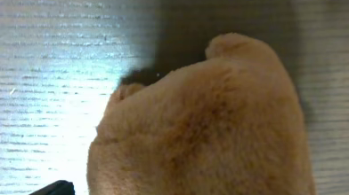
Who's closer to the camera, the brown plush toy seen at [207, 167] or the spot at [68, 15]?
That would be the brown plush toy seen at [207, 167].
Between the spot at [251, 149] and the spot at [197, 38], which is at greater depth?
That's the spot at [197, 38].
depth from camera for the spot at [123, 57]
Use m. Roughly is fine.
Looks like 0.14 meters.
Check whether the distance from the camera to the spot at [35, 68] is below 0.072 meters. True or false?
False.
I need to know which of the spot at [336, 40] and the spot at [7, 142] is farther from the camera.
The spot at [7, 142], I'd say.
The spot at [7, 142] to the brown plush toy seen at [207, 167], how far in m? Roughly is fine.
Best guess: 0.13 meters.
